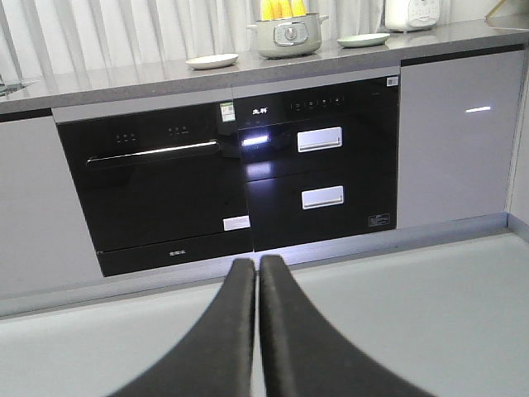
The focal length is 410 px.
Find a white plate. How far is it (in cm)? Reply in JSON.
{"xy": [223, 59], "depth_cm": 145.2}
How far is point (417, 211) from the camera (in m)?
1.67
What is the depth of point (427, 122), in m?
1.51
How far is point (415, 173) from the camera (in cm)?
159.3
